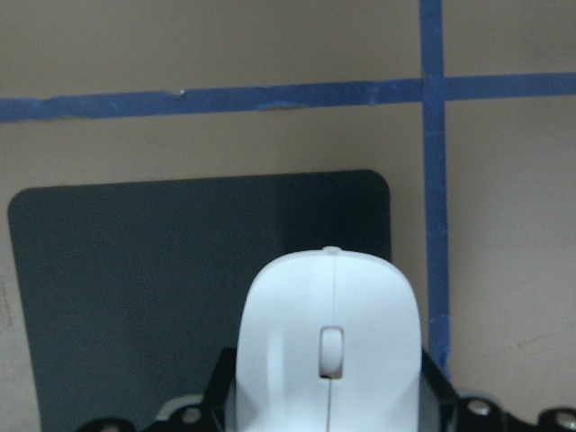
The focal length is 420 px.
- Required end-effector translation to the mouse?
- Along the gripper's own axes, the mouse is offset from the fingertips by 0.001 m right, 0.015 m up and 0.022 m back.
